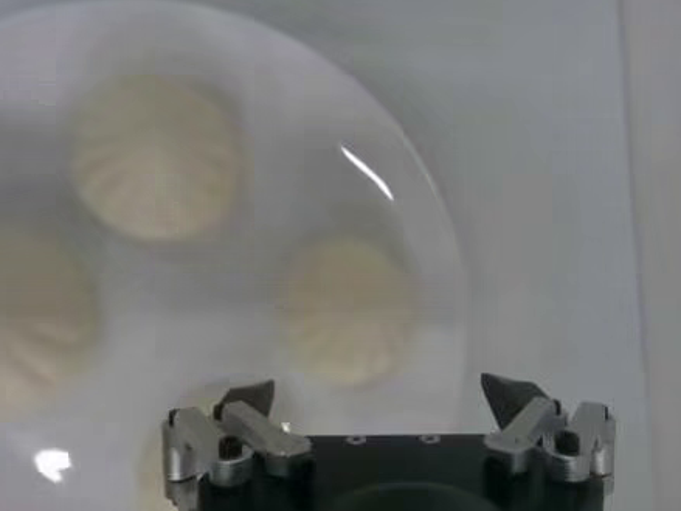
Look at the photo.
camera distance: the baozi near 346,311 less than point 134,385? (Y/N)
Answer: N.
